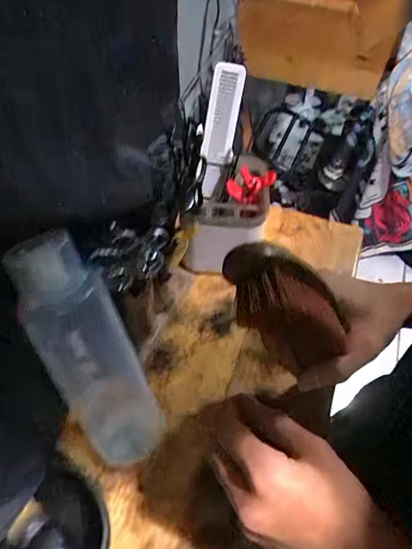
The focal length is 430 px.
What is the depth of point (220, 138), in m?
0.434
